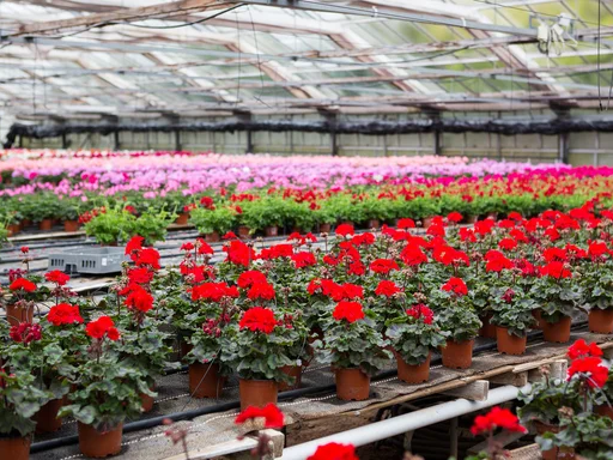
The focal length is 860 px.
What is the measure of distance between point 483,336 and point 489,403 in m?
1.07

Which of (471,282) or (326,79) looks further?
(326,79)

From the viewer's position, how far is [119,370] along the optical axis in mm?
3232

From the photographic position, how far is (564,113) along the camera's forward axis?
793 inches

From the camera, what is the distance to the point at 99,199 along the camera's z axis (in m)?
10.3

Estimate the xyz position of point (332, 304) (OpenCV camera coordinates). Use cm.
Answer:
(13, 39, 443)

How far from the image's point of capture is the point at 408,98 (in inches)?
819

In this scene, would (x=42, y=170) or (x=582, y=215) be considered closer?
(x=582, y=215)

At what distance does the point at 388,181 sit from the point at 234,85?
9942 millimetres

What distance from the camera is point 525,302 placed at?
15.7ft

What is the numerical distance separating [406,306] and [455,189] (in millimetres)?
7781

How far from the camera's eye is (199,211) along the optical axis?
9.46 m

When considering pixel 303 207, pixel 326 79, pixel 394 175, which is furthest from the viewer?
pixel 326 79

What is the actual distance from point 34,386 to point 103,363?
291 mm

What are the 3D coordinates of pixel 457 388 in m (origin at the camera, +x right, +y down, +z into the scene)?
(0.77, 0.80, 4.34)

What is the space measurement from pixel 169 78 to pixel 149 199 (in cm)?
1323

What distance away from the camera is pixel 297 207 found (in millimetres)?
9898

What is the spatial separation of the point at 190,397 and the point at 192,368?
0.46 ft

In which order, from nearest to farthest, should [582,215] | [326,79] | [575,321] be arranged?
[575,321] < [582,215] < [326,79]

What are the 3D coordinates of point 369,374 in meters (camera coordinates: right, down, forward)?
(0.29, 0.66, 3.91)

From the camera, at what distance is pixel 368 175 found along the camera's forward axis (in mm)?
14711

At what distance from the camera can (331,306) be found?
4.32 metres

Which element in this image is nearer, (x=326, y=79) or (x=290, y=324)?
(x=290, y=324)
